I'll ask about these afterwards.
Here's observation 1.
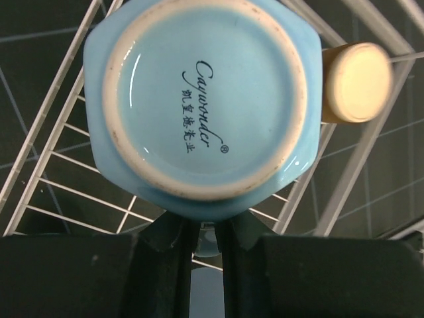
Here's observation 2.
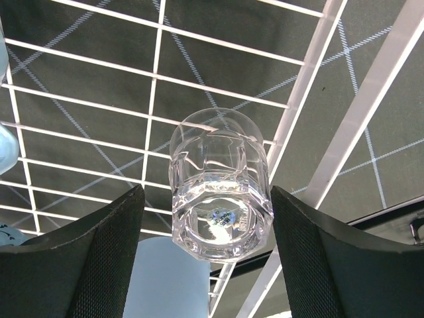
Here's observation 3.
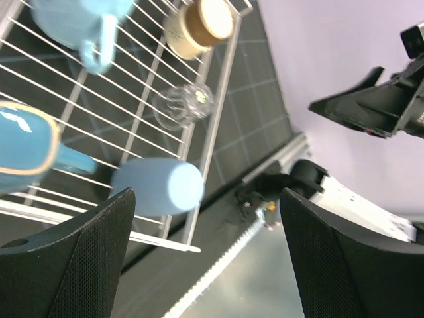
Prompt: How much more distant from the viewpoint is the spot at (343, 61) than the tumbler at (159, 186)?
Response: 42.3 centimeters

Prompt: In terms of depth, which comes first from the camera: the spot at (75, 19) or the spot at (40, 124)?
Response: The spot at (40, 124)

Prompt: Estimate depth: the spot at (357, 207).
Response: 50.7 centimeters

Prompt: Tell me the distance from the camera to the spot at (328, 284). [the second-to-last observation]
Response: 7.8 centimeters

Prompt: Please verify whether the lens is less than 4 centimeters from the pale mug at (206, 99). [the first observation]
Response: No

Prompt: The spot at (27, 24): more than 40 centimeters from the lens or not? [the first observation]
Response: No

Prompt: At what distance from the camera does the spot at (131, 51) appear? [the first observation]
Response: 6.4 centimeters

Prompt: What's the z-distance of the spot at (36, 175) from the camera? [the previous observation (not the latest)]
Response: 24.3 centimeters

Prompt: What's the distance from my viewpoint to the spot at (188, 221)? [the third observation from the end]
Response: 9.6 centimeters

